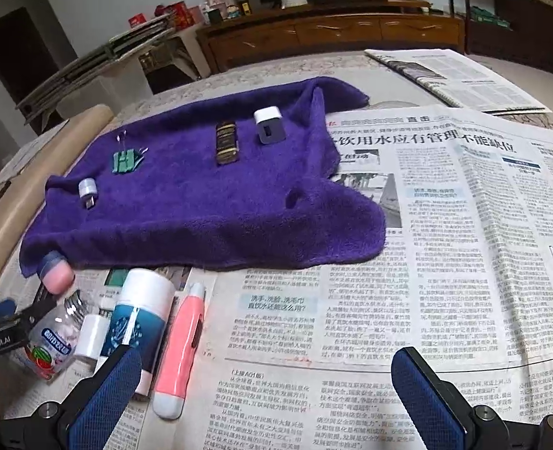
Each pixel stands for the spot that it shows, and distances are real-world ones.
How far is the point at (403, 338) from the point at (327, 151)?
Answer: 14.4 cm
In the actual world, the point at (482, 176) is how far from the point at (355, 146)?
Answer: 12.0 cm
Quick one: the point at (377, 213) or the point at (355, 146), which is farther out from the camera?
Answer: the point at (355, 146)
